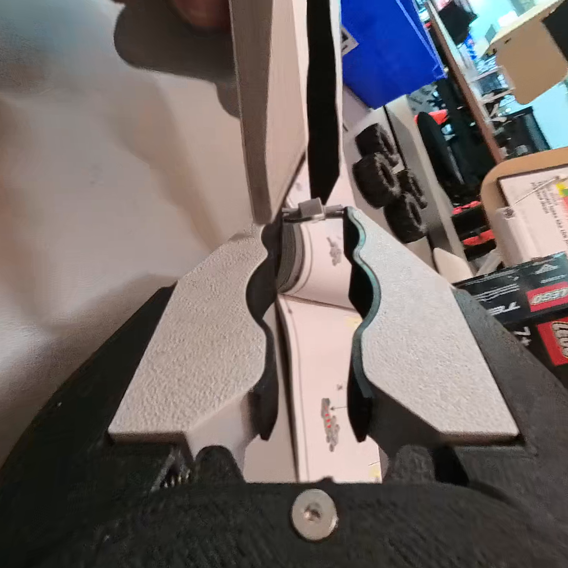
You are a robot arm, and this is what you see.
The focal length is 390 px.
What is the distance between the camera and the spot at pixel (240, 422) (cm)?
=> 7.4 cm
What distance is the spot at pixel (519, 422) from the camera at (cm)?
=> 6.4 cm
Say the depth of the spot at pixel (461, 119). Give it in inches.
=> 69.5 in
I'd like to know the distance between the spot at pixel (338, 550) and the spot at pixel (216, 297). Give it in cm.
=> 5.6 cm
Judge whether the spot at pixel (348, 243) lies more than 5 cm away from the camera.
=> Yep
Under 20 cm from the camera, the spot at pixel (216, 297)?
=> Yep
